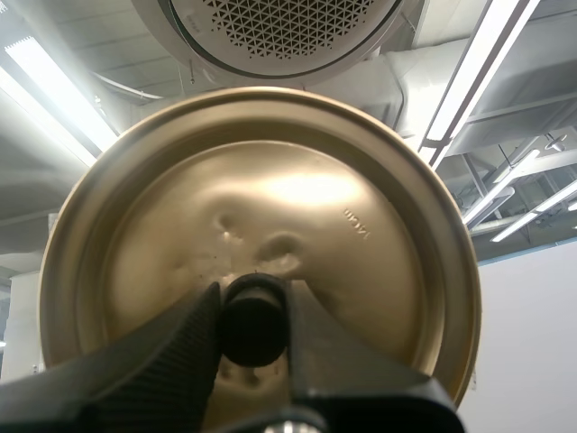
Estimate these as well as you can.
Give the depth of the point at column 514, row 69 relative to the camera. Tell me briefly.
Approximately 2.09 metres.
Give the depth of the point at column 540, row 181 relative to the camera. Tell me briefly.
Approximately 4.71 metres.
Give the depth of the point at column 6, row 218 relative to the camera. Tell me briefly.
Approximately 3.10 metres.
